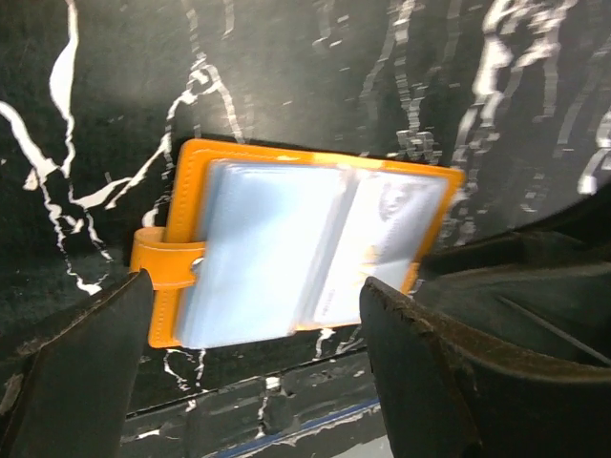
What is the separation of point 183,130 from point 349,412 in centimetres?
26.4

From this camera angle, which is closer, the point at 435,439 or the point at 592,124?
the point at 435,439

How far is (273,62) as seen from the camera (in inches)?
6.22

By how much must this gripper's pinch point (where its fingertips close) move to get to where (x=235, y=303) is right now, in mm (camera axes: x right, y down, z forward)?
(-13, 16, 41)

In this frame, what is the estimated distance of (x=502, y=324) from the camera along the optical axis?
199 millimetres

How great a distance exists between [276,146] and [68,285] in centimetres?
10.4

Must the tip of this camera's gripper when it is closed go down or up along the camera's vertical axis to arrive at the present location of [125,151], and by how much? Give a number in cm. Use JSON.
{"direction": "up", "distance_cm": 4.8}

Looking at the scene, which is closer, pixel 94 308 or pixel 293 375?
pixel 94 308

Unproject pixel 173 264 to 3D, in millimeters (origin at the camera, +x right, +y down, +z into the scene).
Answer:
(-54, 15, 162)

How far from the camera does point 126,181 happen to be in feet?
0.492

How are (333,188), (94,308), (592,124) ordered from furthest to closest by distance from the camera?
(592,124) → (333,188) → (94,308)

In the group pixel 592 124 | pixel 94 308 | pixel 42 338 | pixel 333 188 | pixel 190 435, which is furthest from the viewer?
pixel 592 124

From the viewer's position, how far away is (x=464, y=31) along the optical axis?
0.650ft

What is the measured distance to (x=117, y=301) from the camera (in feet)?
0.362

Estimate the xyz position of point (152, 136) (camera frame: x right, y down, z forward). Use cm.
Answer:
(-5.7, -3.4, 14.7)

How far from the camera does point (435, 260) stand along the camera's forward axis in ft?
0.792

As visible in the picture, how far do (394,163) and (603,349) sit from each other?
11.7cm

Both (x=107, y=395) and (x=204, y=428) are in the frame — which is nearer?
(x=107, y=395)

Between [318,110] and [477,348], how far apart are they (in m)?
0.123

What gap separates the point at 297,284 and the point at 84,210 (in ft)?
0.339

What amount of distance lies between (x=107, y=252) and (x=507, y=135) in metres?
0.226

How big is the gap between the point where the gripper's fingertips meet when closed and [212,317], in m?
0.049

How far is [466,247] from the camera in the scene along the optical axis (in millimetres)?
236

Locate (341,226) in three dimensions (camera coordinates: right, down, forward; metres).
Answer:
(0.017, -0.001, 0.203)

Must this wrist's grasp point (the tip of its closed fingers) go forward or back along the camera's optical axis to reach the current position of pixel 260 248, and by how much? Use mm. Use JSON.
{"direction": "forward", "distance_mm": 32}

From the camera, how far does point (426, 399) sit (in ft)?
0.301

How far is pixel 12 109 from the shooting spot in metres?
0.120
